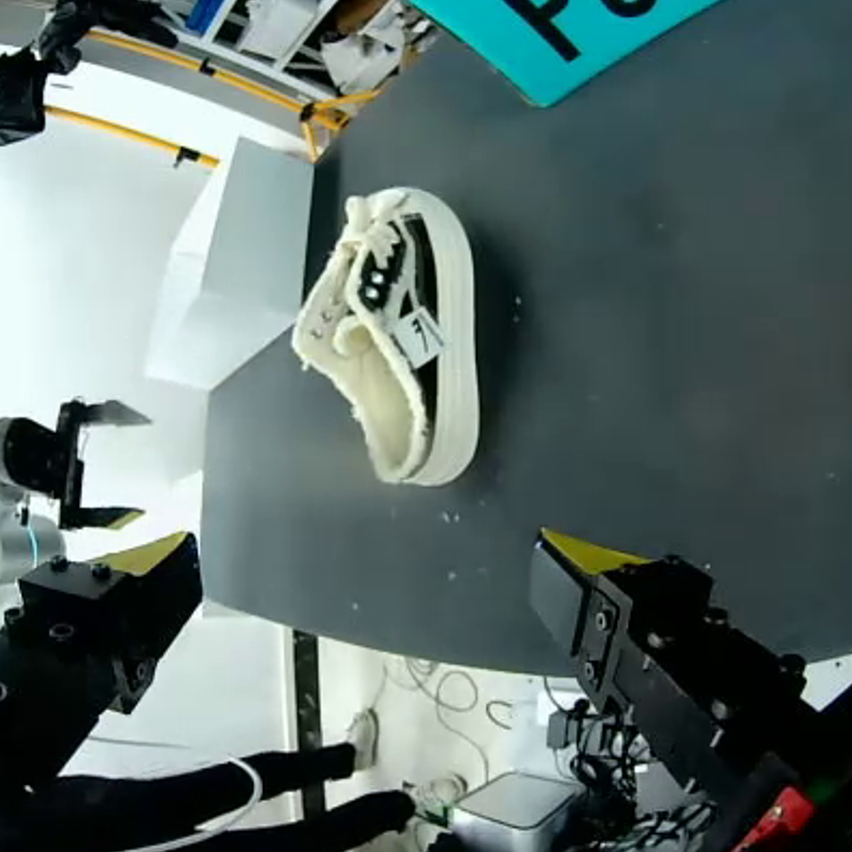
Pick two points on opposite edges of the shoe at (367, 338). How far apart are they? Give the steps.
Real span ≈ 13.6 cm
Endpoints: (293, 342), (472, 333)
Span in pixels = √((472 − 293)² + (342 − 333)²) = 179 px
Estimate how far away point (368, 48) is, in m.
2.024
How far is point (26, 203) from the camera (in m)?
1.404
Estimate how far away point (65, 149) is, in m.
1.514
